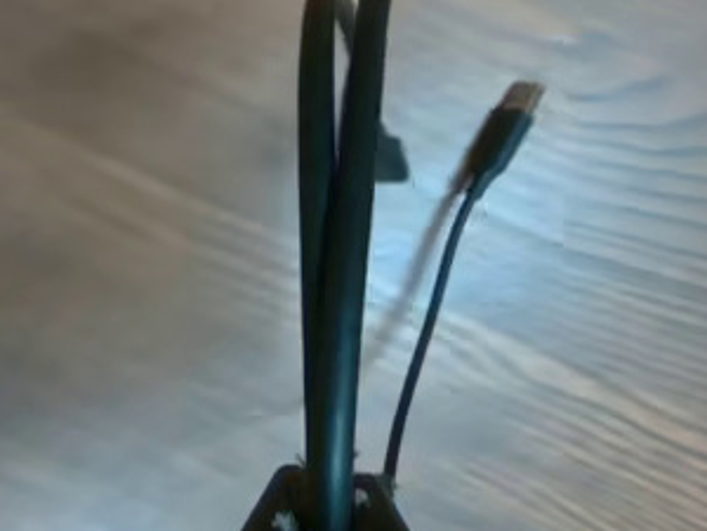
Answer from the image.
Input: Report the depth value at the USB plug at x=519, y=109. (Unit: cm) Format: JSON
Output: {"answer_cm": 30}
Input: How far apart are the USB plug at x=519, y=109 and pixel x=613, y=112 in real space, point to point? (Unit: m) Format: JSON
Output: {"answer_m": 0.04}
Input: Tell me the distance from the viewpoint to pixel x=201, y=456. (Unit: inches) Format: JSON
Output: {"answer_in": 12}
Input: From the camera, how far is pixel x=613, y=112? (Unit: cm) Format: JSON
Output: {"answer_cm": 30}
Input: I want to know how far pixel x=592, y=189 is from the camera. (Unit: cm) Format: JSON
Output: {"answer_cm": 31}
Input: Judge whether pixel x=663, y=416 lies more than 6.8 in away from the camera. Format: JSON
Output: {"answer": true}
